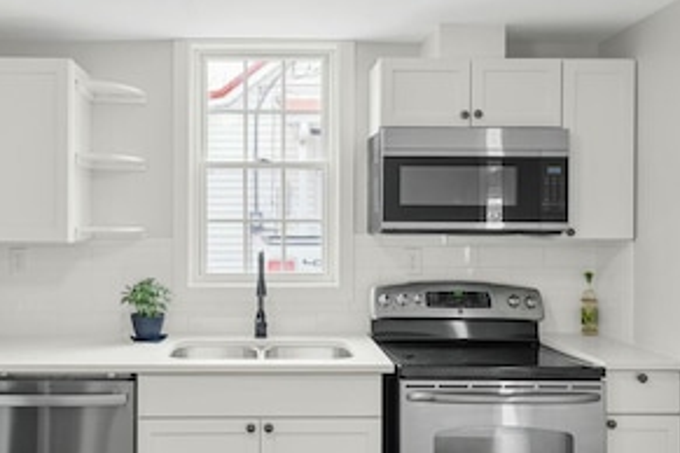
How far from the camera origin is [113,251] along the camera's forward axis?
3.36 metres

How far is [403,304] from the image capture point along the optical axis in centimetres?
339

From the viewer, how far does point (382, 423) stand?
110 inches

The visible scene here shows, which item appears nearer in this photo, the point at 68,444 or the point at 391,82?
the point at 68,444

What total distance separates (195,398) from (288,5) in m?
1.56

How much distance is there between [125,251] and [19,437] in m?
1.06

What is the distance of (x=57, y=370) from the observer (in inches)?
103

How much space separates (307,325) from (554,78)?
1.53 metres

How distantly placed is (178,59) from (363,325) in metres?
1.53

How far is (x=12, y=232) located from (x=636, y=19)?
9.09 ft

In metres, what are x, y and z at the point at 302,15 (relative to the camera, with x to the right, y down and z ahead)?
(-0.16, -0.86, 3.02)

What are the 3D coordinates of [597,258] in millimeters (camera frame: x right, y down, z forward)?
(1182, 153, 3570)

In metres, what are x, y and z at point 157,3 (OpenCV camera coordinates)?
(-0.72, -0.87, 2.82)

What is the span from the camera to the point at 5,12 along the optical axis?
2876mm

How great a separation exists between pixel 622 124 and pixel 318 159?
4.35ft

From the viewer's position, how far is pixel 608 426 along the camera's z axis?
9.33 ft

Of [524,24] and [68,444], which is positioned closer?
[68,444]

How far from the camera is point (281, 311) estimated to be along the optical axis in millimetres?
3440

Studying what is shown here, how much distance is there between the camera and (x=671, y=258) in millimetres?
3021

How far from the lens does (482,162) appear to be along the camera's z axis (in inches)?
124
